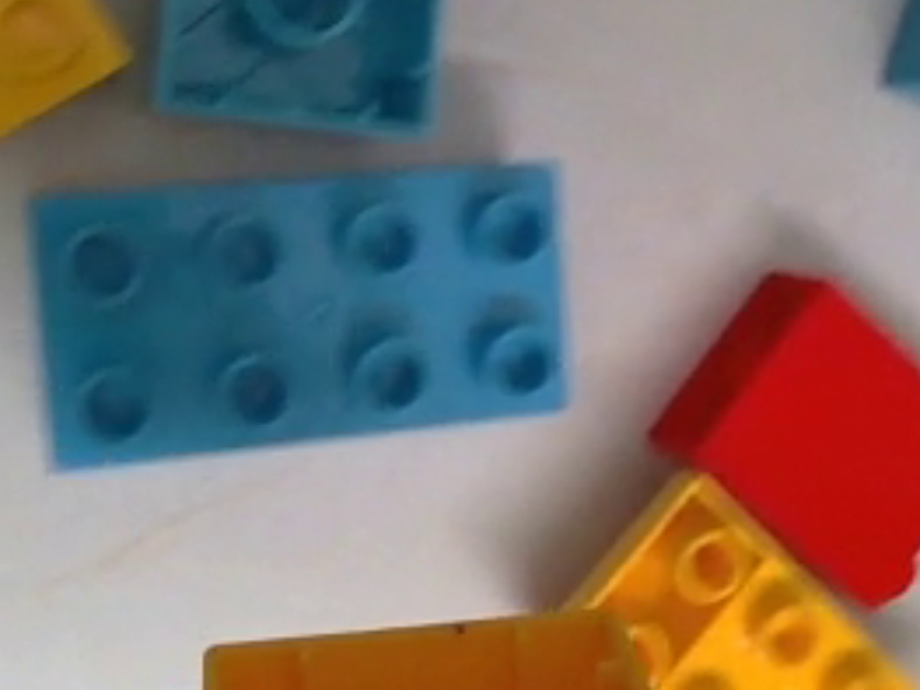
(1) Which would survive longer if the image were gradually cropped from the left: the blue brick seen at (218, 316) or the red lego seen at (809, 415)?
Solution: The red lego
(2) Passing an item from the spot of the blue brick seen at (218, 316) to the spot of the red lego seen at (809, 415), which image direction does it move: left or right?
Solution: Right
